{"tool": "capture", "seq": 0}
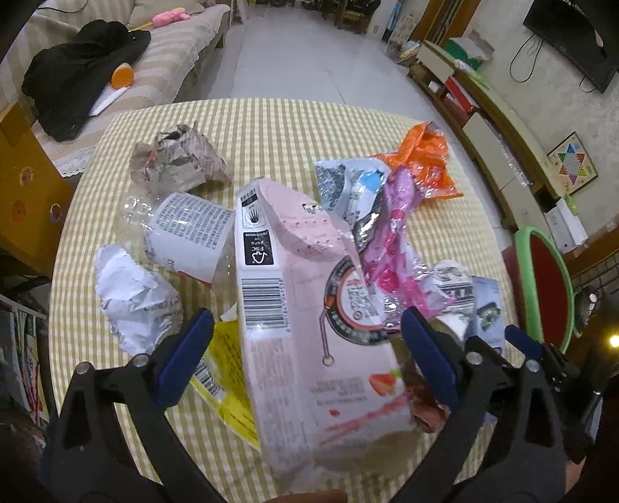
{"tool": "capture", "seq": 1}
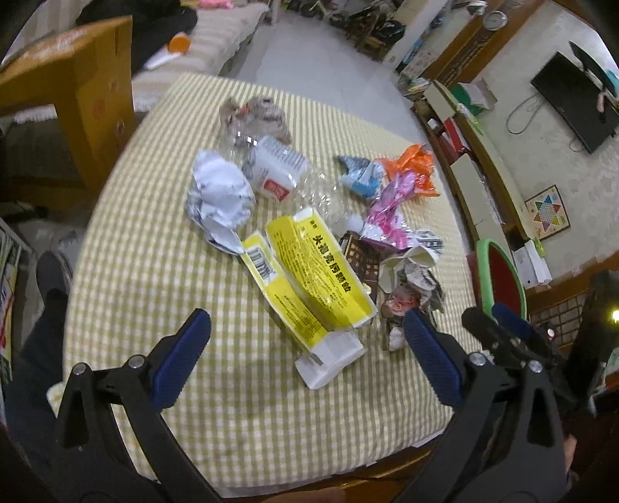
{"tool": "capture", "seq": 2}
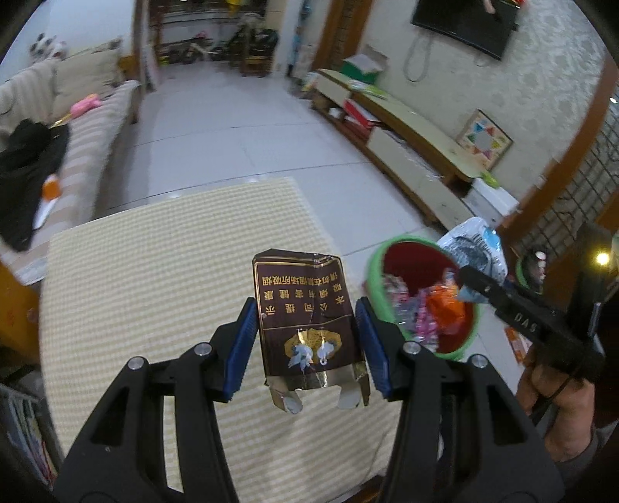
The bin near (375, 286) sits 32.2 centimeters from the camera.
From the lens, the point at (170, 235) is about 33.1 centimeters away.
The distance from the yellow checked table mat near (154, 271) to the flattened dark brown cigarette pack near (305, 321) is 28.0 centimeters.
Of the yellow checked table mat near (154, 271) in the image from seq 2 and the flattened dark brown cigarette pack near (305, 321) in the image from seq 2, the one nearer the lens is the flattened dark brown cigarette pack.
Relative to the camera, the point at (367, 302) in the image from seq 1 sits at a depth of 18.9 centimeters.
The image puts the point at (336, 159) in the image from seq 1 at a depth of 32.3 centimeters.
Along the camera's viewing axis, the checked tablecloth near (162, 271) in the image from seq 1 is 17.7 centimeters out.
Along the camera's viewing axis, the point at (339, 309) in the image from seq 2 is 11.6 centimeters out.
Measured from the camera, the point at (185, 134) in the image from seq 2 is 130.9 centimeters away.
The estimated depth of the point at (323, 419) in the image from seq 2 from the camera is 22.2 centimeters.
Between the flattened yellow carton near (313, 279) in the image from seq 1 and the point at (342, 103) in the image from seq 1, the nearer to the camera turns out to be the flattened yellow carton near (313, 279) in the image from seq 1.
